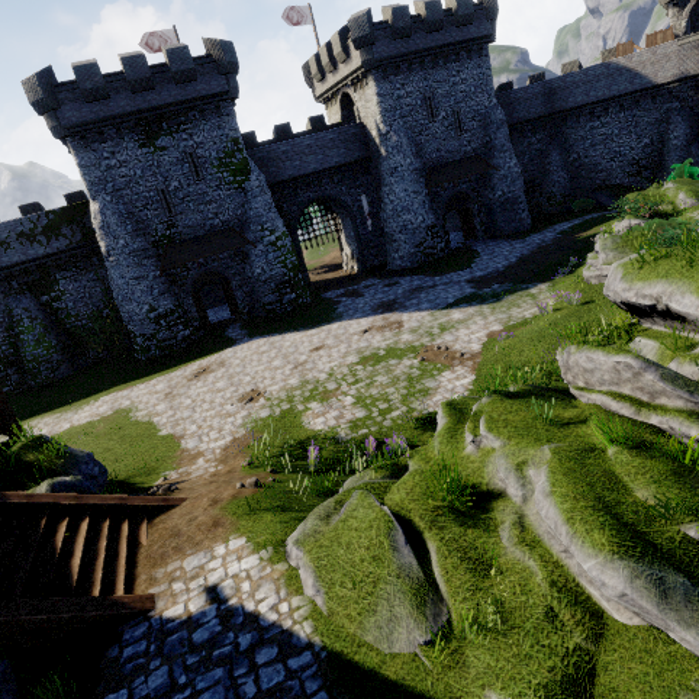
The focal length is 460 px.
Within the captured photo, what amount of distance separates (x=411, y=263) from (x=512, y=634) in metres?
30.4

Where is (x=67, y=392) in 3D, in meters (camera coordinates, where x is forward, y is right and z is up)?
(26.01, -16.26, -2.39)

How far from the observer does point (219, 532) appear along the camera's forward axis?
9293mm

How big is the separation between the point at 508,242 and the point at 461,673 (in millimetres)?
32250

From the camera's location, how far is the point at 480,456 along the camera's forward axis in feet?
28.4

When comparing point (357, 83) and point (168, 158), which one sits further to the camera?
point (357, 83)

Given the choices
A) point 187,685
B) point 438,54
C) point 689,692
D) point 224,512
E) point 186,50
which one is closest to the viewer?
point 689,692

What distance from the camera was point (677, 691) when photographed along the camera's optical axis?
522 cm

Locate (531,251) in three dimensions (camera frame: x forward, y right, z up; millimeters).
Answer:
(30489, 11737, 6480)

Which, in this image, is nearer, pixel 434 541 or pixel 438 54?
pixel 434 541

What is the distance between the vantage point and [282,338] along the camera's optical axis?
25.6m

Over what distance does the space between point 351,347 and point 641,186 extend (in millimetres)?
30546

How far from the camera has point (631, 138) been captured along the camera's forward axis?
36.1 meters

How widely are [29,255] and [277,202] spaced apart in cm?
1669

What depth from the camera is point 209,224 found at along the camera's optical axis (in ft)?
95.2

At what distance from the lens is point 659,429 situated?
808 cm

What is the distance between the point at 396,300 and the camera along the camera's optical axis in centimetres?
2718

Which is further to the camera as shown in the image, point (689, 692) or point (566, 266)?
point (566, 266)

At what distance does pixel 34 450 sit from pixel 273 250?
21.1m

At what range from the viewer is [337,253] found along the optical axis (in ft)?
167

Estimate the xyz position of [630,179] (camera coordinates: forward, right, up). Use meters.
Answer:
(37.38, 22.22, 13.71)

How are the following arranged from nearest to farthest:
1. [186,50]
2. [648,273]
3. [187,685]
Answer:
1. [187,685]
2. [648,273]
3. [186,50]

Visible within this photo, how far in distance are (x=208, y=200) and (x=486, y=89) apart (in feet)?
73.9
